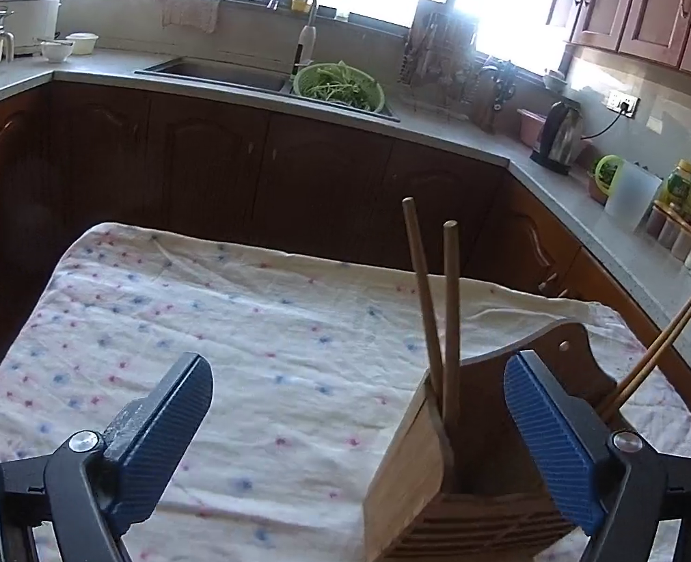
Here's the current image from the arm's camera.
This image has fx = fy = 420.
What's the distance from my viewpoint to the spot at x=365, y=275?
49.6 centimeters.
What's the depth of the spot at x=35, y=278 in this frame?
113.8 centimeters.
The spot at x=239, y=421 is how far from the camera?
31.6 centimeters.
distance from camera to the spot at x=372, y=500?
26.6 centimeters.
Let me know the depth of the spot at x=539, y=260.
96.6 centimeters.
